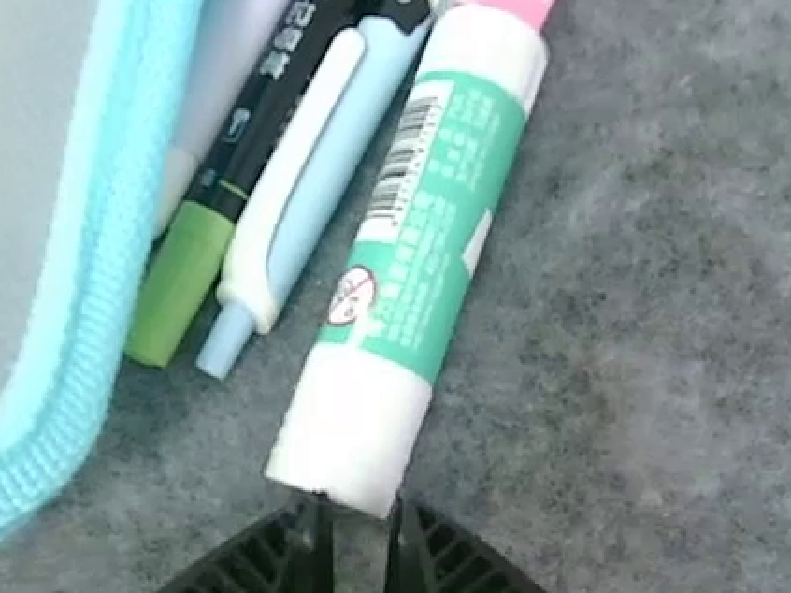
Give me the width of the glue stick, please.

20 millimetres

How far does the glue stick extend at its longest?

83 millimetres

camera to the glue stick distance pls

131 millimetres

